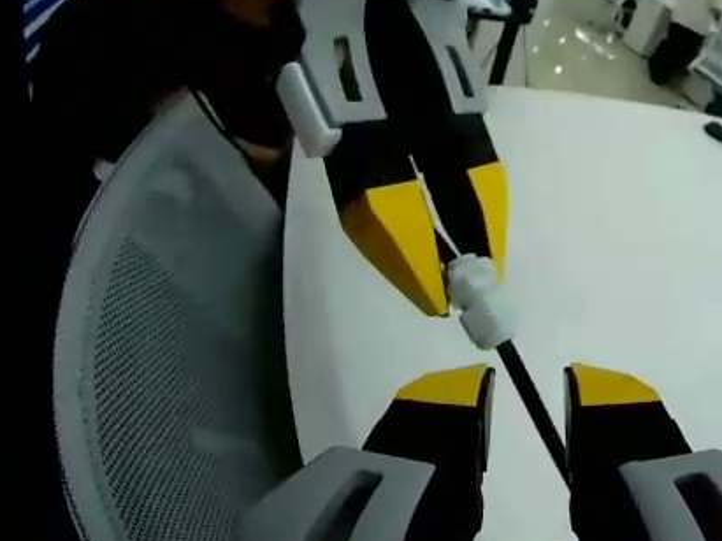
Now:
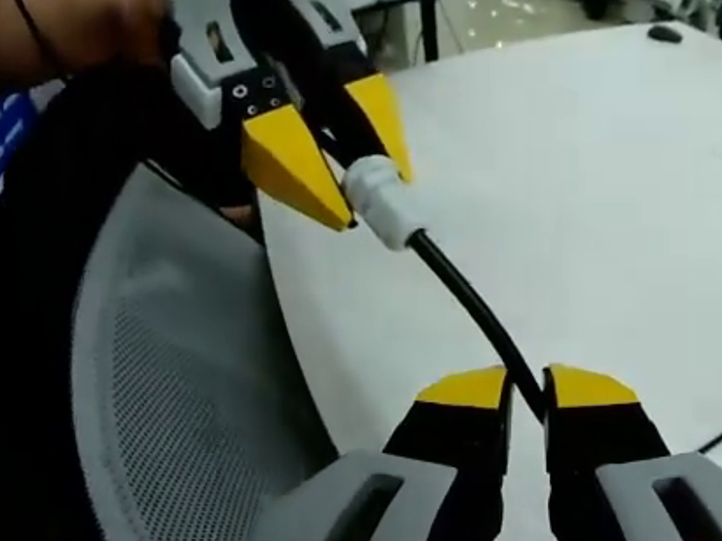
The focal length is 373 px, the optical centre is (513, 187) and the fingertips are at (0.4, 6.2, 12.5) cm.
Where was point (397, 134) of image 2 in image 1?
[502, 231]
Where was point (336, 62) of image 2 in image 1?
[463, 137]
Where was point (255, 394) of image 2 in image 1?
[234, 353]
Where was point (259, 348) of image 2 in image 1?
[248, 308]
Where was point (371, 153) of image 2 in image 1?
[479, 254]
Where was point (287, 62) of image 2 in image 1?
[411, 111]
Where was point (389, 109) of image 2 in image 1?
[500, 203]
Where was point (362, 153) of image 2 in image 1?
[470, 250]
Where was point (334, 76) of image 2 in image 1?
[460, 155]
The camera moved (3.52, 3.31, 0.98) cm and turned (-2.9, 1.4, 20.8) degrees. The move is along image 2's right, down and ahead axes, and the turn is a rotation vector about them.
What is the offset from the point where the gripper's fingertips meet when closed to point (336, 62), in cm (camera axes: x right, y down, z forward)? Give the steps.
Same point in image 1: (463, 137)
Lens distortion: too large to triangulate
Estimated depth ≈ 13.3 cm
Right of the camera ≈ -7.2 cm
Down from the camera ≈ -5.1 cm
Offset = (right, down, depth) - fingertips = (-7.2, -5.1, 13.3) - (0.4, 6.2, 12.5) = (-7.6, -11.3, 0.8) cm
Between the fingers? no
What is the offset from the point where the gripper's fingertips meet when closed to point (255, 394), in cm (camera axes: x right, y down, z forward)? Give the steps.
Same point in image 1: (234, 353)
Lens distortion: too large to triangulate
Estimated depth ≈ 20.1 cm
Right of the camera ≈ -19.8 cm
Down from the camera ≈ 15.8 cm
Offset = (right, down, depth) - fingertips = (-19.8, 15.8, 20.1) - (0.4, 6.2, 12.5) = (-20.2, 9.6, 7.6) cm
Between the fingers? no
